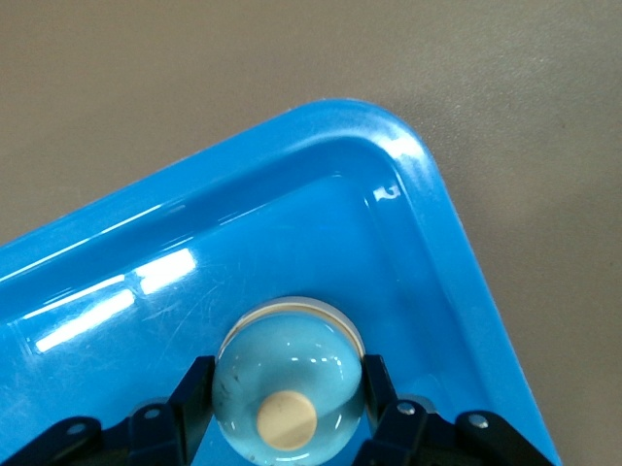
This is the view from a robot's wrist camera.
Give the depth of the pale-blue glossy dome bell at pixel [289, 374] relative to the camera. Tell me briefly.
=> Its depth is about 5.0 inches.
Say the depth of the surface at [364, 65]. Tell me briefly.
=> I'd estimate 6.3 inches.
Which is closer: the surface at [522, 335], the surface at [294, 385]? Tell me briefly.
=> I'd say the surface at [294, 385].
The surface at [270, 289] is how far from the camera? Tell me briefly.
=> 6.4 inches, roughly.
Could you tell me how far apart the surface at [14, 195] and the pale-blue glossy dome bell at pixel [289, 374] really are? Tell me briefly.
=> approx 6.1 inches
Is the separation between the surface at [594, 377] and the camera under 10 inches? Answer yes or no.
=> Yes.
